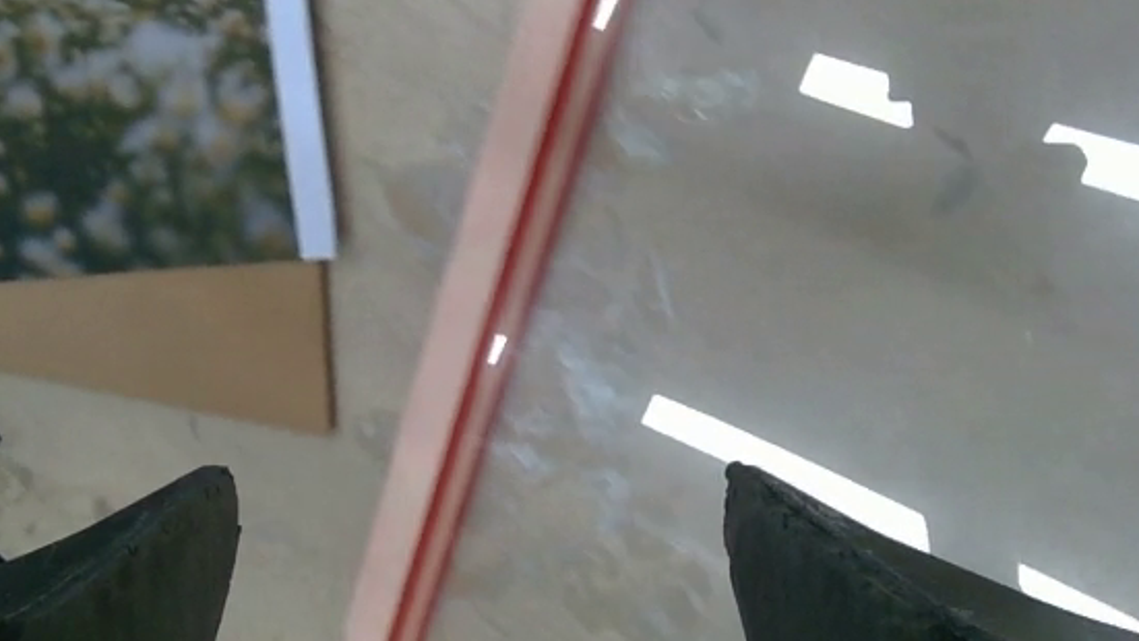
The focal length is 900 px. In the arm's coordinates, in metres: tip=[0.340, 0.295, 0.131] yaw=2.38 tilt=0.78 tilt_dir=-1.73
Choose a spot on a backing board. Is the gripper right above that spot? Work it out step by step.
Backing board: at (154, 342)
Going straight down, the gripper lands at: (680, 355)
Error right in the image ≈ -0.202 m
Error up in the image ≈ -0.017 m
Image right, in the arm's axes = (cos(yaw), sin(yaw)) = (cos(2.38), sin(2.38)) = (-0.724, 0.690)
Image up, in the arm's axes = (-sin(yaw), cos(yaw)) = (-0.690, -0.724)
Move = error right × image right + error up × image up = -0.202 × (-0.724, 0.690) + (-0.017) × (-0.690, -0.724) = (0.158, -0.127) m
New position = tip + move = (0.340, 0.295) + (0.158, -0.127) = (0.498, 0.168) m
Distance to move = √(0.158² + (-0.127)²) = 0.203 m
Lined up (within 0.02 m)? 0.203 ≥ 0.02, so no
